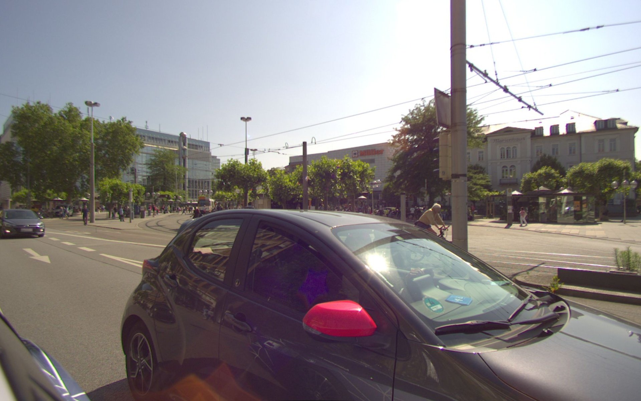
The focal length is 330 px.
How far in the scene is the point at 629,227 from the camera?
23.4 meters

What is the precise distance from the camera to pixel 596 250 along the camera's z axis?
1172 centimetres

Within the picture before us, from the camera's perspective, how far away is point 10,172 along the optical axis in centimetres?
5355

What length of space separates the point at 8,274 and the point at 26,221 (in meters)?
13.3

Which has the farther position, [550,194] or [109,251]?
[550,194]

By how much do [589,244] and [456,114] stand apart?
1062cm

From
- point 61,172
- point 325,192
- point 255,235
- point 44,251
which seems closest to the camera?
point 44,251

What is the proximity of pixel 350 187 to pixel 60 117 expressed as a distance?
54.2m

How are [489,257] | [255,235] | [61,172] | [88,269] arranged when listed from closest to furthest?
[88,269] < [489,257] < [255,235] < [61,172]

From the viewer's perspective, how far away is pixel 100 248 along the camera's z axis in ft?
40.9

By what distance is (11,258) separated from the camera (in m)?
9.70

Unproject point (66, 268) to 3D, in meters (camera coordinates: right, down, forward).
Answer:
(-6.05, 1.63, 8.09)

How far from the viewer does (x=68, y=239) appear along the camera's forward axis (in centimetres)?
1599

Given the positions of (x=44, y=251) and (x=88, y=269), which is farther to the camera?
(x=44, y=251)

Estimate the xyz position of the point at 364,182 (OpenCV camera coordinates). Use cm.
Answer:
(388, -133, 2651)

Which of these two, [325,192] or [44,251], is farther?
[325,192]

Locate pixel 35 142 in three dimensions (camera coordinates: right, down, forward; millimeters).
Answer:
(-43637, -8630, 51860)

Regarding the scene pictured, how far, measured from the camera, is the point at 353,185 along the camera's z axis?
24.8 m

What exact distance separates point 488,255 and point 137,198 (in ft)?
151

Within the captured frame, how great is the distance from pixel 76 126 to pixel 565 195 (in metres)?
67.4

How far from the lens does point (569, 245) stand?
527 inches

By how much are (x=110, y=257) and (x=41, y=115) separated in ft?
179

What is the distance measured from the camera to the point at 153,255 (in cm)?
1038
